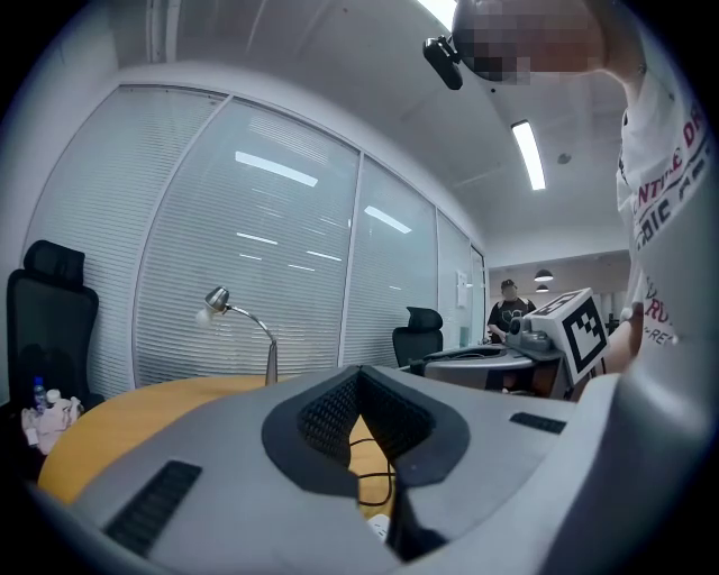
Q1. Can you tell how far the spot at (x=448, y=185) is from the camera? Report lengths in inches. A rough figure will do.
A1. Somewhere near 87 inches.

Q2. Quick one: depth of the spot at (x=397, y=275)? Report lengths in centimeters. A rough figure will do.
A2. About 132 centimeters.

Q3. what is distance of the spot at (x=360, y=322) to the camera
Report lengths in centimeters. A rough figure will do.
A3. The camera is 108 centimeters from the spot at (x=360, y=322).

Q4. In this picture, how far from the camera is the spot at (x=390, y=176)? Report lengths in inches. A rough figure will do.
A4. That's 55 inches.

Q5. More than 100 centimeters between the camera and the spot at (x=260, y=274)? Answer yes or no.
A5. no

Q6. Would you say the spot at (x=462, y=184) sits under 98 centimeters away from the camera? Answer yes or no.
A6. no

